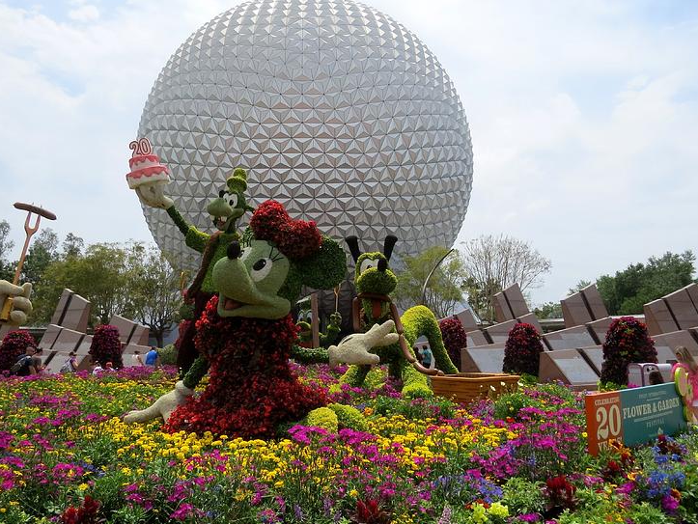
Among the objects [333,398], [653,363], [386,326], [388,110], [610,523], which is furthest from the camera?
[388,110]

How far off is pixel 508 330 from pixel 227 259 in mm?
13138

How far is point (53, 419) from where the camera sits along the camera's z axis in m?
6.23

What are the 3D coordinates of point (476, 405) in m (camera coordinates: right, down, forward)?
(1.58, 1.78, 7.55)

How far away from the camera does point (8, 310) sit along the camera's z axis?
6757 mm

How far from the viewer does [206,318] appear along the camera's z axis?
6365mm

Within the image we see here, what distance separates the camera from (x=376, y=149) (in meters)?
22.8

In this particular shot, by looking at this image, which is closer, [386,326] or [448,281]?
[386,326]

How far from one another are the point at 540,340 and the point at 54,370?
11.6 m

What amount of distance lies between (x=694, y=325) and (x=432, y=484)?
1384 centimetres

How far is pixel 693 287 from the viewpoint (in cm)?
1592

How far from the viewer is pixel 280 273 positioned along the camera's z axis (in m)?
6.09

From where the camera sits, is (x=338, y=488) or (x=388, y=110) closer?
(x=338, y=488)

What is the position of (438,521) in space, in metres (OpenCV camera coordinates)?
(0.52, 1.50, 3.53)

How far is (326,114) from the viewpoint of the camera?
73.5 ft

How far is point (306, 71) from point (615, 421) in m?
19.7

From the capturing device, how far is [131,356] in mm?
17396

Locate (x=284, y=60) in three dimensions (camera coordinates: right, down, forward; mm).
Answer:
(-2399, -7491, 22692)

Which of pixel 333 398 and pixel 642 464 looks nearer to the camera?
pixel 642 464

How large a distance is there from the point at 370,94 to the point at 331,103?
5.14 ft

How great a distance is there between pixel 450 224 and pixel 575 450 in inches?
871

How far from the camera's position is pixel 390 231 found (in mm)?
24261

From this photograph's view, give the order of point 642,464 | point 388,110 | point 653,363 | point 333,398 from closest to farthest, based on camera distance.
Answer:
1. point 642,464
2. point 333,398
3. point 653,363
4. point 388,110
